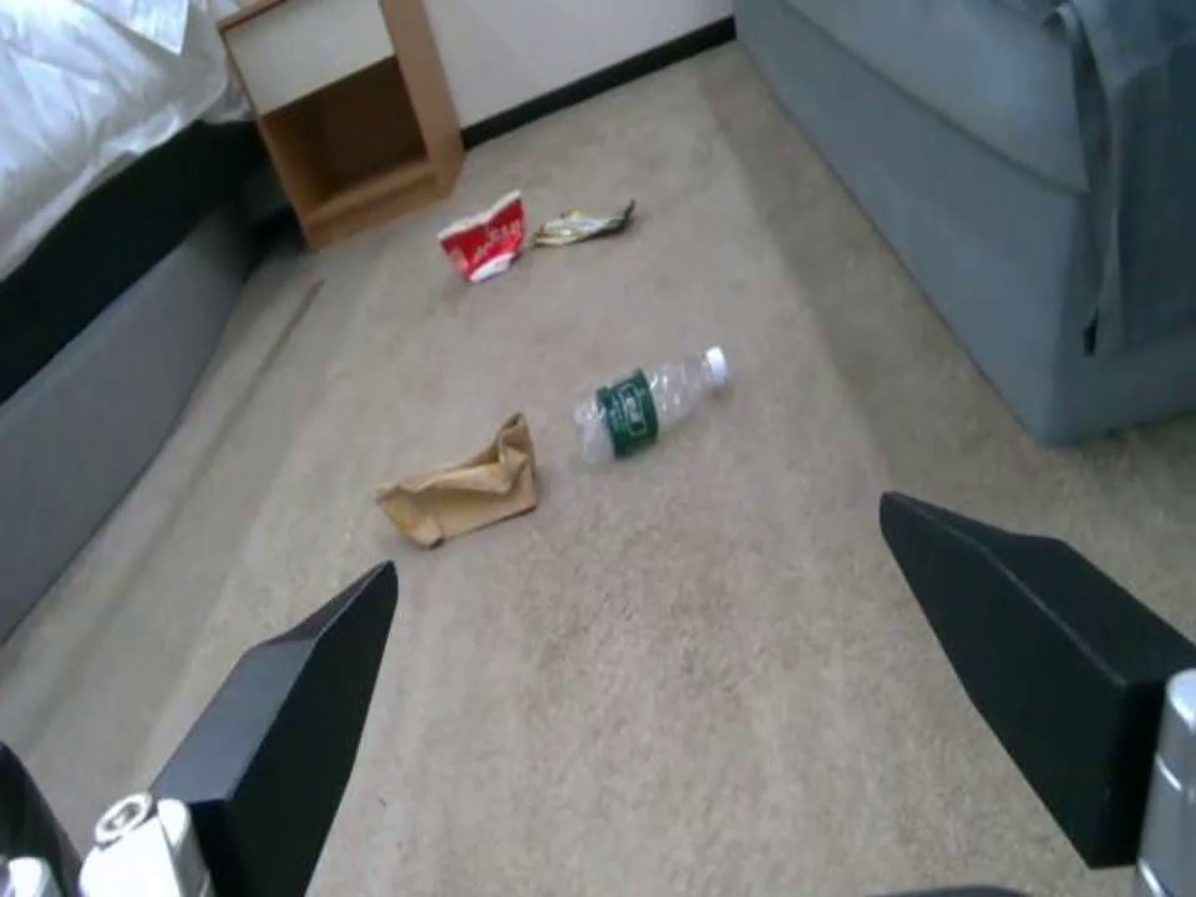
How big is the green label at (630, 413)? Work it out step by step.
Actual size ≈ 5.3 cm
Edges: (605, 422), (654, 406)
Apparent size = sqrt((654 - 605)^2 + (422 - 406)^2) = 52 px
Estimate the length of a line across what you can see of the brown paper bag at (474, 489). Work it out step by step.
Actual size ≈ 16.1 cm
Edges: (401, 531), (533, 456)
Apparent size = sqrt((533 - 401)^2 + (531 - 456)^2) = 152 px
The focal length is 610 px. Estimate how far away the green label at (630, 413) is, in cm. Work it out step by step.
Distance = focal length * actual size / apparent size = 610 * 5.3 / 52 = 62.2 cm
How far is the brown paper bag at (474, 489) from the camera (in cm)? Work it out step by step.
Distance = focal length * actual size / apparent size = 610 * 16.1 / 152 = 64.6 cm
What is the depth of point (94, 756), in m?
0.616
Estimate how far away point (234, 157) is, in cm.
145.8
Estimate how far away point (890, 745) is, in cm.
39.8
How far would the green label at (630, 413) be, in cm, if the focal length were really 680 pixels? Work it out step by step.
Distance = focal length * actual size / apparent size = 680 * 5.3 / 52 = 69.3 cm
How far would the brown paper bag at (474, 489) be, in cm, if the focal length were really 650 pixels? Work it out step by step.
Distance = focal length * actual size / apparent size = 650 * 16.1 / 152 = 68.8 cm
